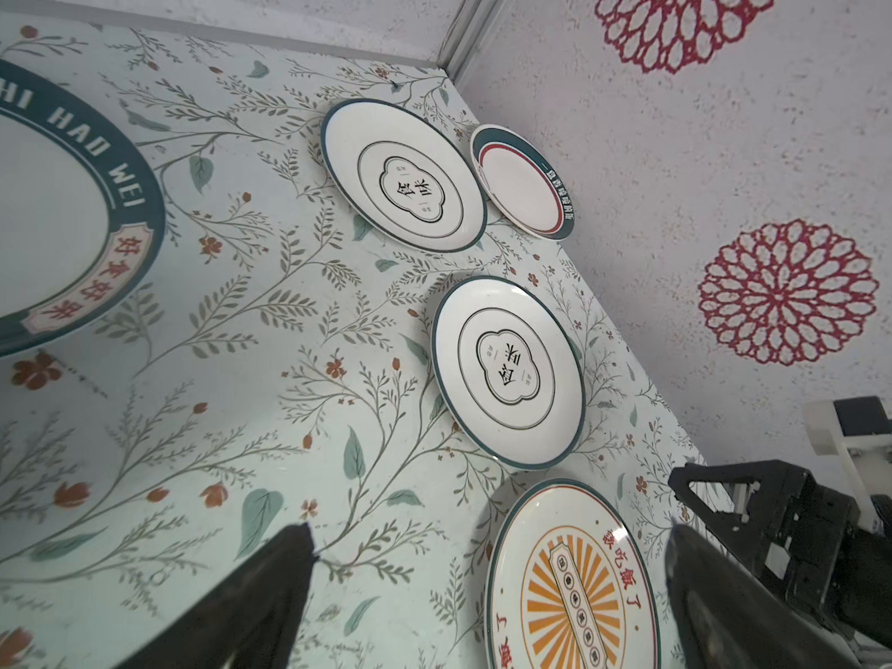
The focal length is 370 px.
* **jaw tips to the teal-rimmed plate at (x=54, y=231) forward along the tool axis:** 148 mm
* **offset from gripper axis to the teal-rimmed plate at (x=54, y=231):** left by 235 mm and up by 43 mm
